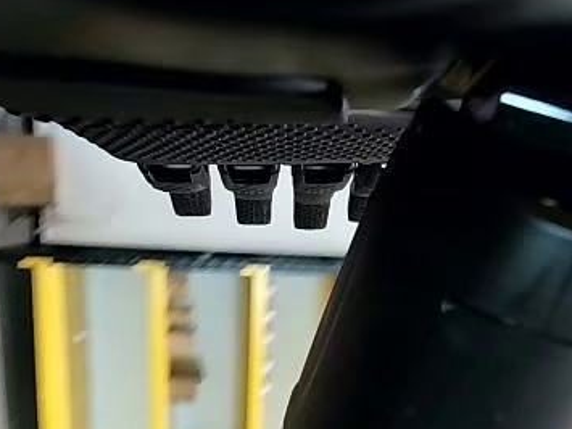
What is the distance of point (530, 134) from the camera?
2.03 inches

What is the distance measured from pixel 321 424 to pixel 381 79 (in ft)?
0.152

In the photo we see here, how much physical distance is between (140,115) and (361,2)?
3.3 centimetres

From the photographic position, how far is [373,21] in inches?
1.92

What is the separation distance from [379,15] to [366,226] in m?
0.024

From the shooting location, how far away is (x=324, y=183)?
13.3 cm

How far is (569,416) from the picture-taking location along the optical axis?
57 millimetres

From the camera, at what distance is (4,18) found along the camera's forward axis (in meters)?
0.052

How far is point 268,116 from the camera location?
0.062 m

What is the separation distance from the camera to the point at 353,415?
0.207ft

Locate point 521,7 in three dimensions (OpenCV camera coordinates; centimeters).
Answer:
(2.1, -1.9, 4.6)

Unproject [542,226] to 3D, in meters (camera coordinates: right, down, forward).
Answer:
(0.026, 0.001, 0.050)

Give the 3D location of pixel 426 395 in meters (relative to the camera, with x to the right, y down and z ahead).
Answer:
(0.017, 0.023, 0.059)

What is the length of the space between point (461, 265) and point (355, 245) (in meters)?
0.014

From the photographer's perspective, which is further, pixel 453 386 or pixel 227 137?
pixel 227 137

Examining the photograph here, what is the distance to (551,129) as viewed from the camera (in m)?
0.051

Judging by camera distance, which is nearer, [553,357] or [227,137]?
[553,357]

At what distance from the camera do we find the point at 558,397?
0.056 m

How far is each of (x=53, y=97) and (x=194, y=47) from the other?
22mm

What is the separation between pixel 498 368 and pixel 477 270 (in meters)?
0.013
